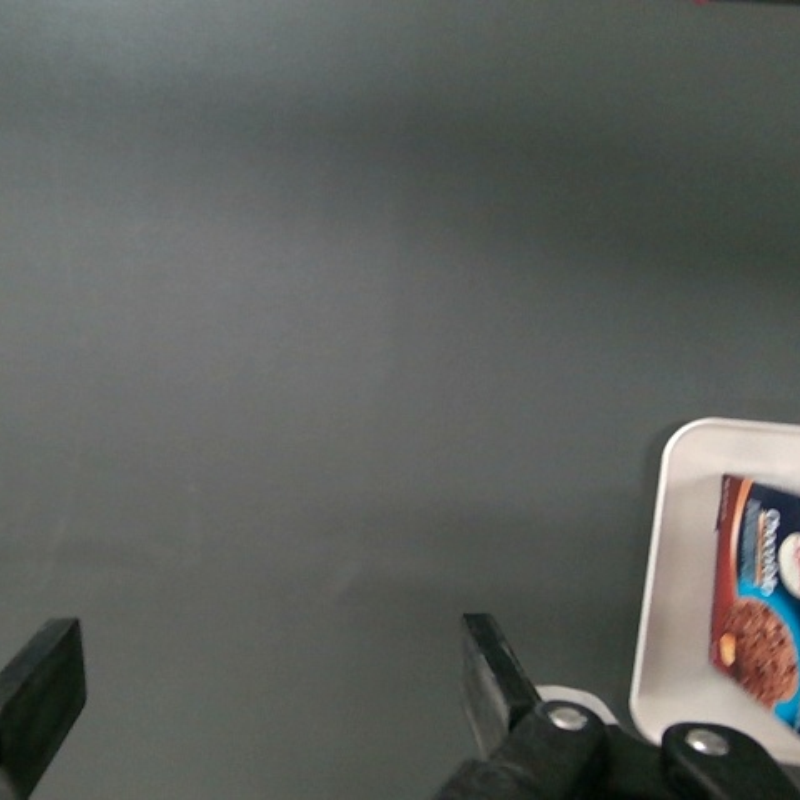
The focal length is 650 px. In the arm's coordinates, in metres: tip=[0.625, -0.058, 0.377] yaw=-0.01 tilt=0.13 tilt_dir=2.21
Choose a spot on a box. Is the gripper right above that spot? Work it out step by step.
Box: at (777, 604)
Where the gripper would land: (331, 448)
Offset right in the picture ≈ 0.293 m
Offset up in the picture ≈ -0.093 m
Picture right, in the arm's axes = (cos(yaw), sin(yaw)) = (cos(-0.01), sin(-0.01)) = (1.000, -0.010)
Picture up, in the arm's axes = (-sin(yaw), cos(yaw)) = (0.010, 1.000)
Move = offset right · picture right + offset up · picture up = 0.293 · (1.000, -0.010) + (-0.093) · (0.010, 1.000) = (0.292, -0.096) m
Goal = tip + move = (0.625, -0.058) + (0.292, -0.096) = (0.917, -0.154) m
Length of the move = √(0.292² + (-0.096)²) = 0.307 m
Lined up (within 0.02 m)? 0.307 ≥ 0.02, so no
